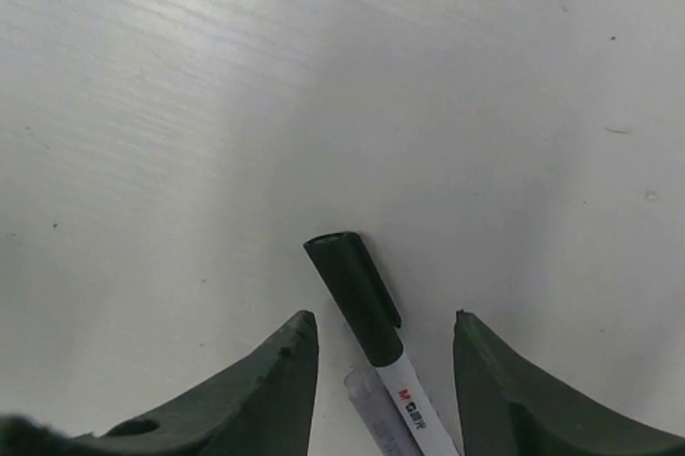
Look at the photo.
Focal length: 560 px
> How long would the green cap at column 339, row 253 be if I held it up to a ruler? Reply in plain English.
0.042 m or so.
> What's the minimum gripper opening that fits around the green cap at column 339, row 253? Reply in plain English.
Maybe 0.014 m.
